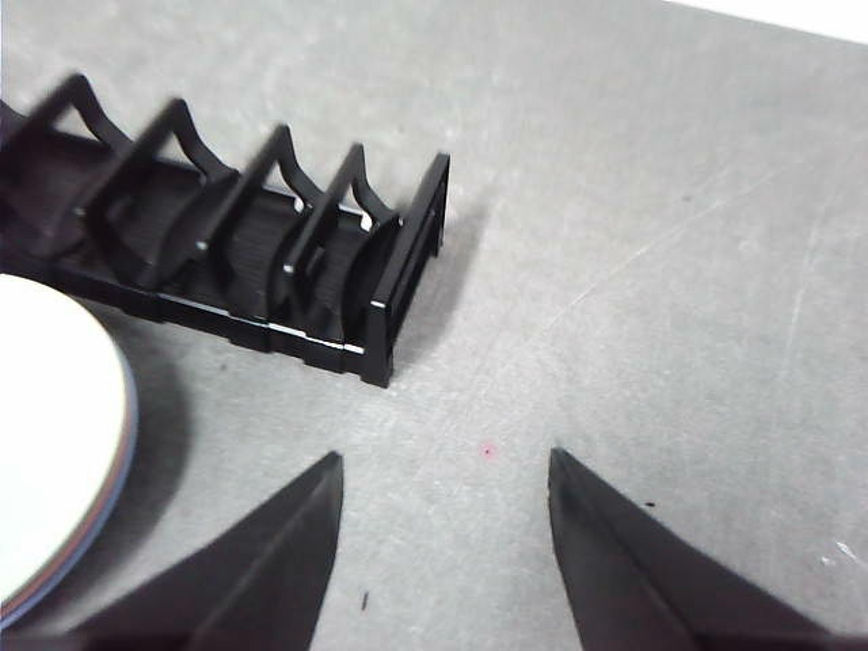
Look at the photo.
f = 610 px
Which side of the fingers is the black slotted plastic plate rack located at [259, 251] on, and how far over? Round it.
Left by 5 inches.
If the gripper moves 23 inches in the direction it points, is it still short of the black slotted plastic plate rack located at [259, 251], or not?
No.
